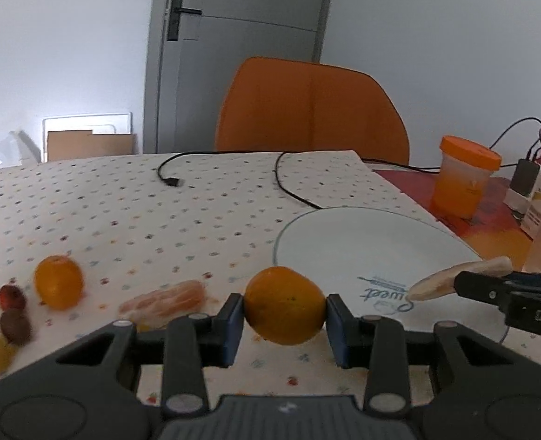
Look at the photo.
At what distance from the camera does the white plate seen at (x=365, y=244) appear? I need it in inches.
The white plate seen at (x=365, y=244) sits about 13.1 in away.

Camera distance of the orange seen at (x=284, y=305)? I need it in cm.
The orange seen at (x=284, y=305) sits about 13.7 cm away.

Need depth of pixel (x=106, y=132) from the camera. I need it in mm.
The camera is 1507 mm from pixel (x=106, y=132).

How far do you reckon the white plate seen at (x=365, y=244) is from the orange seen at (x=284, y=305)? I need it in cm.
21.5 cm

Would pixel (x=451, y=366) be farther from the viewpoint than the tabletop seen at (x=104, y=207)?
No.

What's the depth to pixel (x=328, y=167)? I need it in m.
Close to 0.554 m.

